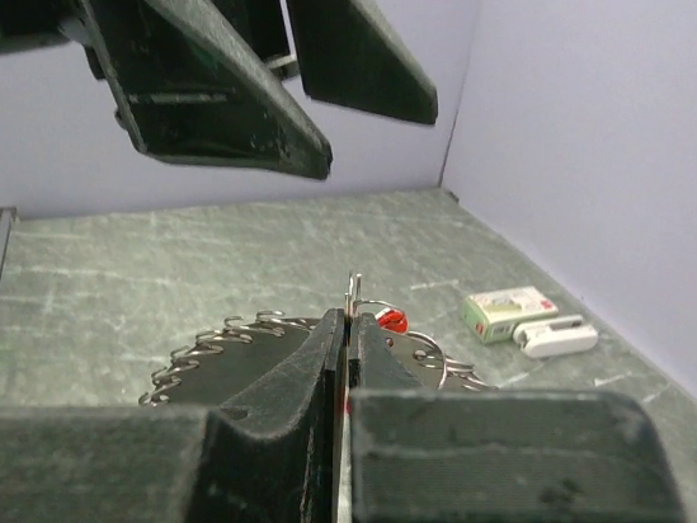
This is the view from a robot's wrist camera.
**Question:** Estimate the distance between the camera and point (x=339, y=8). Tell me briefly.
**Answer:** 18.8 cm from the camera.

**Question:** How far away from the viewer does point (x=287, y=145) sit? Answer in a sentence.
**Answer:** That's 15.6 cm.

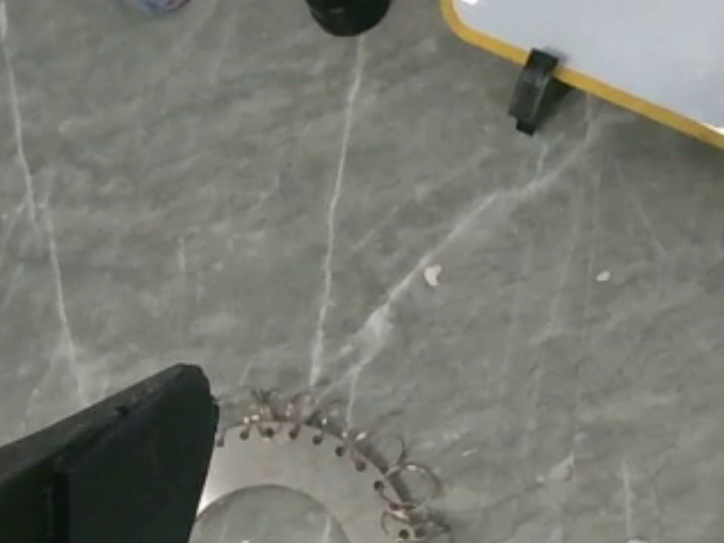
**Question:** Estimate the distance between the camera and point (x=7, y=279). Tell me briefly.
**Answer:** 47.6 cm from the camera.

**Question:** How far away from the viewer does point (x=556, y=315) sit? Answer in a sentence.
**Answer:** That's 38.1 cm.

